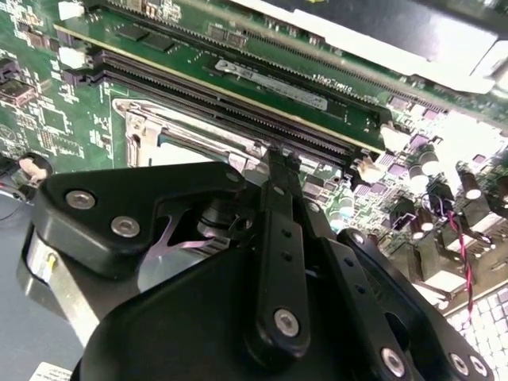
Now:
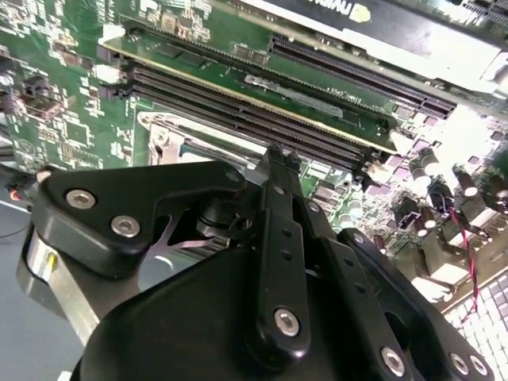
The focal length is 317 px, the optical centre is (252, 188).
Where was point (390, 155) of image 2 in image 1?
[379, 154]
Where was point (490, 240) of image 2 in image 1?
[493, 246]
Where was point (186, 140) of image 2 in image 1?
[163, 129]
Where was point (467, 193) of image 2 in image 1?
[469, 195]
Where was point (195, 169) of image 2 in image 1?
on the gripper
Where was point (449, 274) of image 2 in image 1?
[445, 281]
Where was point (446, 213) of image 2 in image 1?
[444, 217]
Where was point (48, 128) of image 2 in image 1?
[25, 113]
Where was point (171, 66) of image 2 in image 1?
[132, 52]
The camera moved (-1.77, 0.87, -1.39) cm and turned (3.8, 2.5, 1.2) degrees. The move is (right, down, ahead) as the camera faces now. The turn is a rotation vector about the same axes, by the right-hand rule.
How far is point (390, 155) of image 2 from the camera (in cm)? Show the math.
Same point in image 1: (379, 154)
Lens distortion: small
Without the rotation = (379, 154) rotated by (-3.8, -2.5, -1.2) degrees = (362, 173)
Shift in x = 362 - 390 = -28 px
Pixels from centre = 362 - 252 = 110 px
Depth = (focal length * move right - pixels from centre * move ahead) / shift = (317 * (-1.77) - 110 * (-1.39)) / (-28) = (-561.09 - (-152.9)) / (-28) = -408.19 / (-28) = 14.6 cm
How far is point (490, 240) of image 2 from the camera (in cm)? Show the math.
Same point in image 1: (493, 246)
Lens distortion: small
Without the rotation = (493, 246) rotated by (-3.8, -2.5, -1.2) degrees = (476, 261)
Shift in y = 261 - 240 = 21 px
Pixels from centre = 261 - 188 = 73 px
Depth = (focal length * move down - pixels from centre * move ahead) / shift = (317 * 0.87 - 73 * (-1.39)) / 21 = (275.79 - (-101.47)) / 21 = 377.26 / 21 = 18.0 cm
